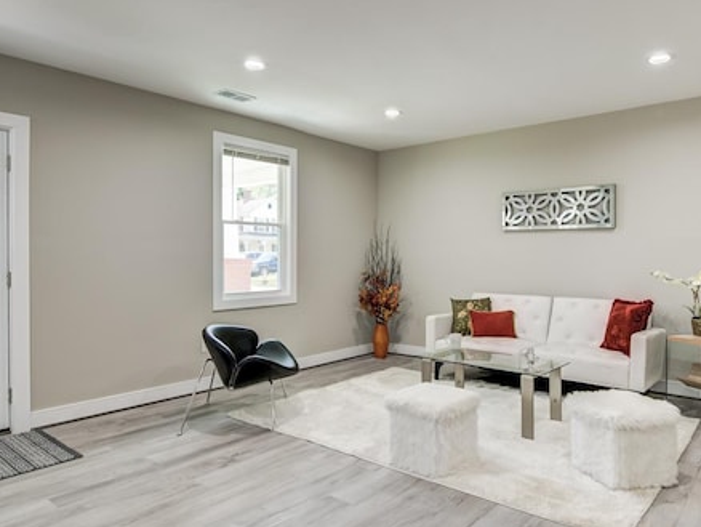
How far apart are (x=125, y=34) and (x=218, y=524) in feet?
9.83

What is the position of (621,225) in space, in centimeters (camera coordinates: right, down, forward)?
(262, -37, 471)

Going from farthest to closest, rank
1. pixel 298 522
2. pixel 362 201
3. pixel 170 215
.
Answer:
1. pixel 362 201
2. pixel 170 215
3. pixel 298 522

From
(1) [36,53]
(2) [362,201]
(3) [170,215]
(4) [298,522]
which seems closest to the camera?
(4) [298,522]

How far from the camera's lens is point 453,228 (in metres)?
6.07

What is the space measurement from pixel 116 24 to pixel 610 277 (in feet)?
14.8

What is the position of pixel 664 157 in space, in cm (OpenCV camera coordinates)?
(289, -97, 443)

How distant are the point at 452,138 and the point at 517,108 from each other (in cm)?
132

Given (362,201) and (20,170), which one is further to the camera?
(362,201)

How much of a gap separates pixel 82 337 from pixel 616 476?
12.8 ft

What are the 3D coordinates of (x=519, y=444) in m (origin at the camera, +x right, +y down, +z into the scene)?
(1.11, 1.18, 3.27)

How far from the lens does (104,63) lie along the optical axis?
4043 mm

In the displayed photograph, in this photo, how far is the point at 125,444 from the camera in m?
3.63

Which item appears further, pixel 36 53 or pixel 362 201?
pixel 362 201

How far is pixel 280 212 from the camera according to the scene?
5768 millimetres

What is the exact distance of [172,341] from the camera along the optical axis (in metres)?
4.83

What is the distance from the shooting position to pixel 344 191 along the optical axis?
6.43 m

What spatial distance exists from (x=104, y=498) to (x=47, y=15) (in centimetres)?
277

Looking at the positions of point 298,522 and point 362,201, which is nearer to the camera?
point 298,522

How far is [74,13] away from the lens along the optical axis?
326 cm

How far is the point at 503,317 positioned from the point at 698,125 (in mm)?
2480

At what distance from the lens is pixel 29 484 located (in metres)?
3.06

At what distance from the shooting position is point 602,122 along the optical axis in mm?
4837
